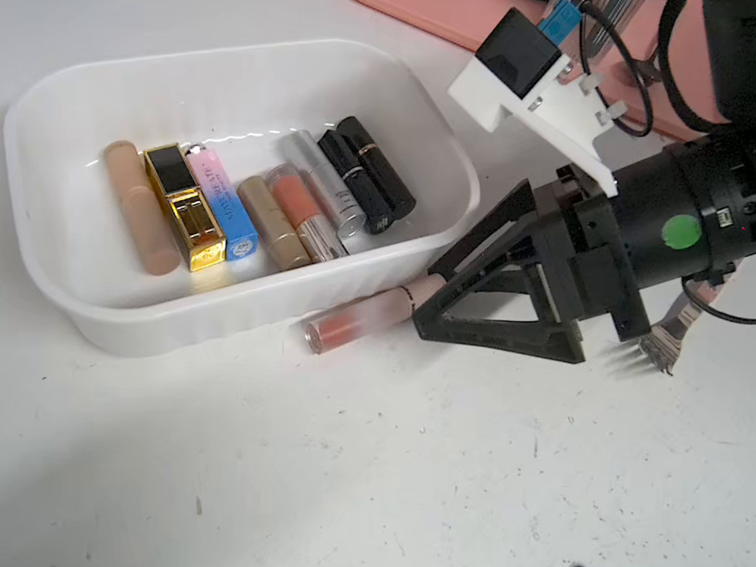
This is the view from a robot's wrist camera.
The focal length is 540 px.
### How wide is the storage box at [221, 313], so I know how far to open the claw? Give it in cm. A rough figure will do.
Measured across, the storage box at [221, 313] comes to 16 centimetres.

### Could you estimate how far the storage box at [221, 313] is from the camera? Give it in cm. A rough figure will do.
The estimated depth of the storage box at [221, 313] from the camera is 27 centimetres.

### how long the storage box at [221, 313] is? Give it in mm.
The longest side of the storage box at [221, 313] is approximately 248 millimetres.

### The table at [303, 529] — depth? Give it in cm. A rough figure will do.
Along the camera's viewing axis, the table at [303, 529] is 26 centimetres out.

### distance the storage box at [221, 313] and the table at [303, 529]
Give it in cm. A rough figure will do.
As the crow flies, the storage box at [221, 313] to the table at [303, 529] is 11 centimetres.

